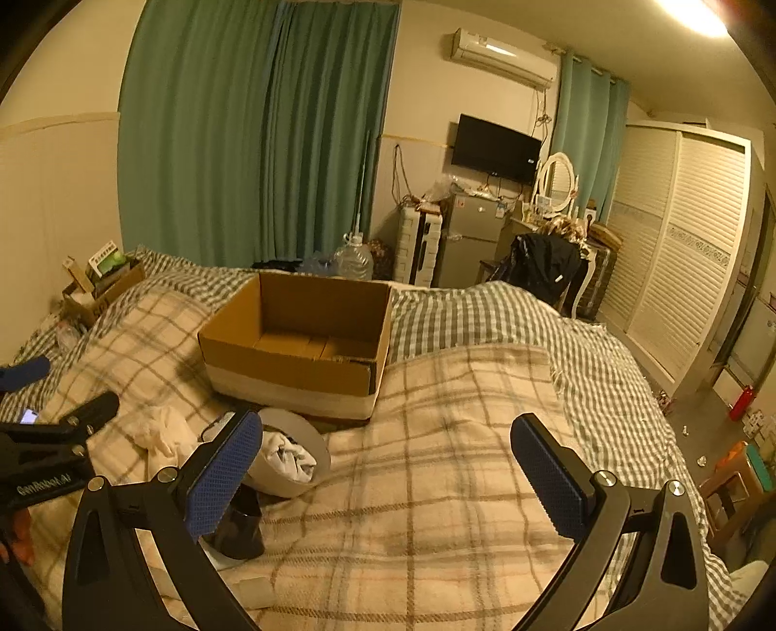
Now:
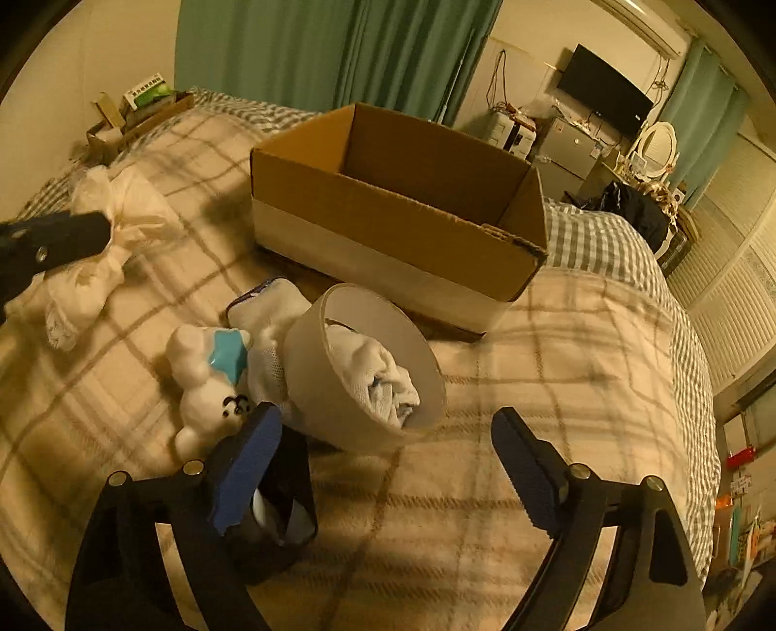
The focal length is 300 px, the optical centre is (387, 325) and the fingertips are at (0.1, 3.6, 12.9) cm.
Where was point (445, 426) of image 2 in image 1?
[335, 476]
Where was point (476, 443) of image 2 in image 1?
[351, 481]
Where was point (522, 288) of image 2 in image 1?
[371, 385]
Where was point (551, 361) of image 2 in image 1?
[414, 424]
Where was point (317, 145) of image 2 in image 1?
[238, 316]
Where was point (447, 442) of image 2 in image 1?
[336, 484]
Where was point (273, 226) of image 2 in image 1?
[221, 379]
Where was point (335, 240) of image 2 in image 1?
[257, 382]
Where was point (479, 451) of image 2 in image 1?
[353, 485]
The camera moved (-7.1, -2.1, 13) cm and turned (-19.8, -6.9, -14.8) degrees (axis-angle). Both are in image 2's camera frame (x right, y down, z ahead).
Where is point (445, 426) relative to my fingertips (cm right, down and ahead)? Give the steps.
Same point in image 1: (335, 476)
Lens distortion: too large to triangulate
Estimated depth ≈ 15.9 cm
Right of the camera ≈ 3.2 cm
Down from the camera ≈ 5.7 cm
Offset = (right, down, depth) − fingertips = (3.2, 5.7, 15.9) − (0.1, 3.6, 12.9) = (3.1, 2.1, 3.0) cm
Is that point where the fingertips would close? no
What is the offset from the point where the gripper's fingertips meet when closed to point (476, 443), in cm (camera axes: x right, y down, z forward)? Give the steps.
Same point in image 1: (351, 481)
Lens distortion: too large to triangulate
Estimated depth ≈ 14.5 cm
Right of the camera ≈ 4.7 cm
Down from the camera ≈ 6.3 cm
Offset = (right, down, depth) − fingertips = (4.7, 6.3, 14.5) − (0.1, 3.6, 12.9) = (4.6, 2.7, 1.6) cm
Is that point where the fingertips would close? no
